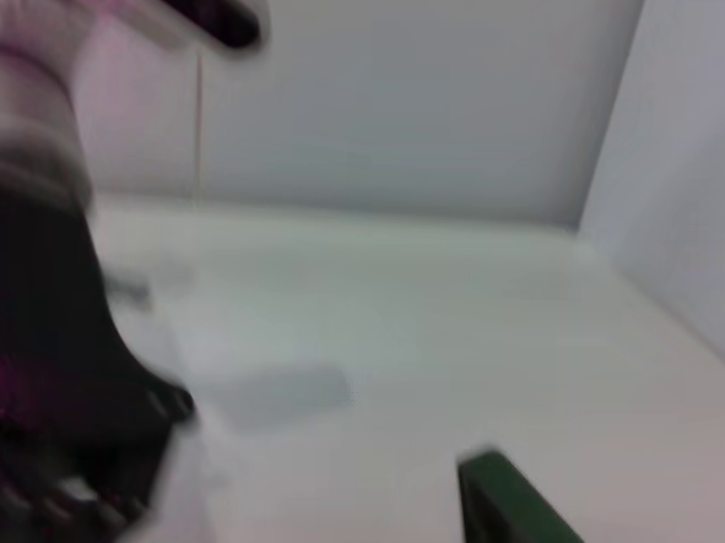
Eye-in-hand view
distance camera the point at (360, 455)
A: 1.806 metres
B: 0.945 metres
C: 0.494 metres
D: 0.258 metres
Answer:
C
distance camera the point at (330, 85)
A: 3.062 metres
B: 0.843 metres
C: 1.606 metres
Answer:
B
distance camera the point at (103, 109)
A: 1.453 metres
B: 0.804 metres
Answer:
B
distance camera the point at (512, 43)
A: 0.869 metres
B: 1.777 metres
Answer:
A
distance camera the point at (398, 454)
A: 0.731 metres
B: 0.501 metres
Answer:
B
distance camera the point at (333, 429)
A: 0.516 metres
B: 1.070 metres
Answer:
A
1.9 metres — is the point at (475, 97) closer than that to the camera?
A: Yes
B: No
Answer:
A
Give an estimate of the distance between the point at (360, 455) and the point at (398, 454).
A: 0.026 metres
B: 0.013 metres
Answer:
A
